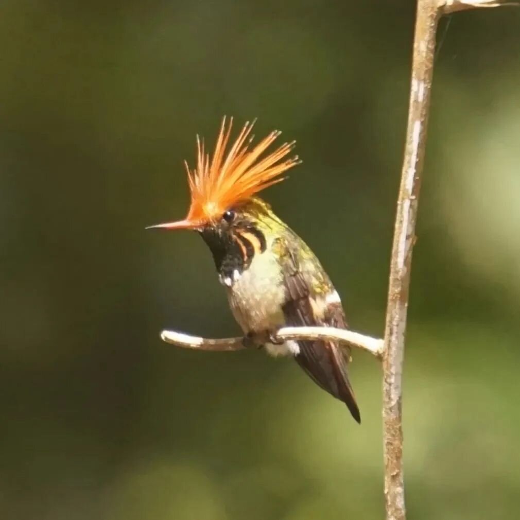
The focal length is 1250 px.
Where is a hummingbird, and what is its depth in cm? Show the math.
Location: (265, 255)
Edge pixels: (197, 136), (357, 421)
Size in pixels = √((357 − 197)² + (421 − 136)²) = 327 px
True size ≈ 6.7 cm
Depth = focal length × true size / size in pixels = 1250 × 6.7 / 327 = 25.6 cm
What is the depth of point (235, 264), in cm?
25.7
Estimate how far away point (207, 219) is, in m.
0.244
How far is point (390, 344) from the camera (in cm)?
21.1
